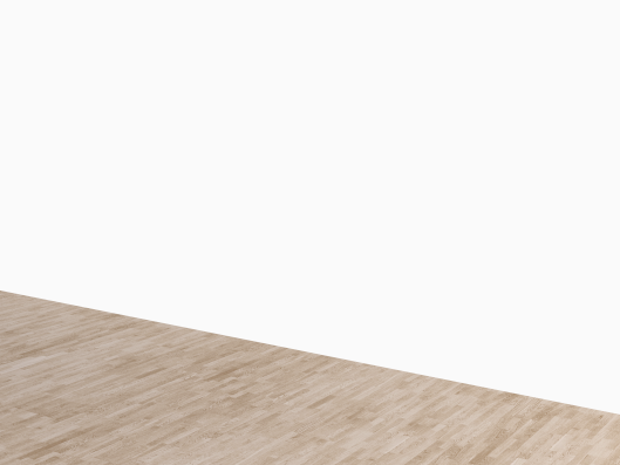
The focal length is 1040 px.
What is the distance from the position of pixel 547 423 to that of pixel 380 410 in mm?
643

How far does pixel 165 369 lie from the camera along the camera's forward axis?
4.53 metres

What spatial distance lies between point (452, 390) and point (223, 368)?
1.00 m

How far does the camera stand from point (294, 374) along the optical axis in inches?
179

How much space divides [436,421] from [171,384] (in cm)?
111

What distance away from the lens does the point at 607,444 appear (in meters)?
3.84

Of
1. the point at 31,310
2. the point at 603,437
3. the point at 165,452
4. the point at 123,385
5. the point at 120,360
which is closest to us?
the point at 165,452

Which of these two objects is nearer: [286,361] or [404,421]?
[404,421]

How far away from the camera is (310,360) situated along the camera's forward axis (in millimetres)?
4757

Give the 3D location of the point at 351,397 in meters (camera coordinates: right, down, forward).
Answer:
(0.17, 0.67, 4.25)

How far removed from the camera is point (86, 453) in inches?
139

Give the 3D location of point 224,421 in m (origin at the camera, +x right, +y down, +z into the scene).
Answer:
(-0.32, 0.71, 3.92)

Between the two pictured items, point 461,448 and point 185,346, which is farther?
point 185,346

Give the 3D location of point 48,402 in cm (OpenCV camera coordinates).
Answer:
(-102, 67, 404)

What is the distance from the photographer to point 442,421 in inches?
158

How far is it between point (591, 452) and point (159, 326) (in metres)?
2.33

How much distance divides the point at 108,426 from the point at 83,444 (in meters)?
0.19

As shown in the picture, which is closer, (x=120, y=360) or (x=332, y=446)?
(x=332, y=446)

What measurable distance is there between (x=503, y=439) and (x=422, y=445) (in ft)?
1.05

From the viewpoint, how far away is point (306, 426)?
3.89m

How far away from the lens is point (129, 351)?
15.7 ft

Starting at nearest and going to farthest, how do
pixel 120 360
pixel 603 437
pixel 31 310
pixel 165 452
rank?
pixel 165 452 < pixel 603 437 < pixel 120 360 < pixel 31 310

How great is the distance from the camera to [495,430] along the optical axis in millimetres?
3940
